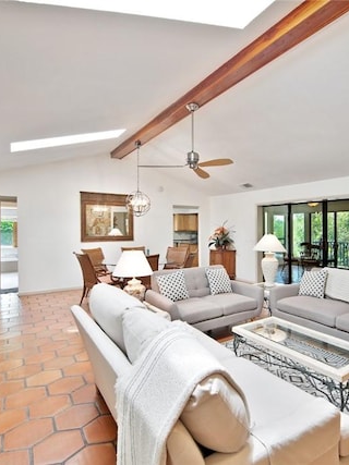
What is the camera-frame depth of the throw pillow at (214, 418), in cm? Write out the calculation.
Opposite edges: (215, 374), (215, 452)
Physical span across the view ≈ 29.2 cm
Span in the image = 452 − 374 = 78 px
Focal length ≈ 300 px
Depth = focal length × physical span ÷ span in the image = 300 × 29.2 ÷ 78 = 112.3 cm
